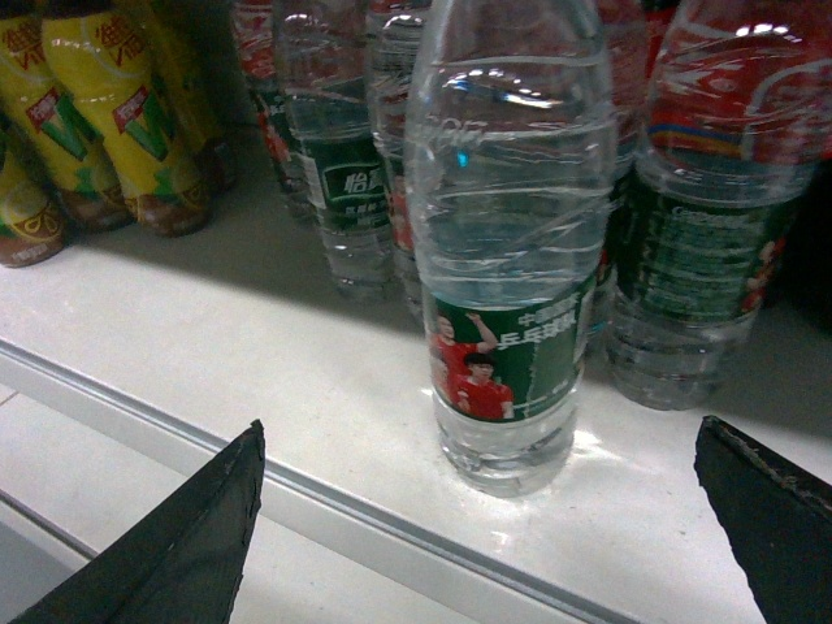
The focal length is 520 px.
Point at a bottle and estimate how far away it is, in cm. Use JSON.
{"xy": [510, 130], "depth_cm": 13.5}
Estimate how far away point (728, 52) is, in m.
0.17
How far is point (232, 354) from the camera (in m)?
0.33
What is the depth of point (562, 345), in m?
0.17
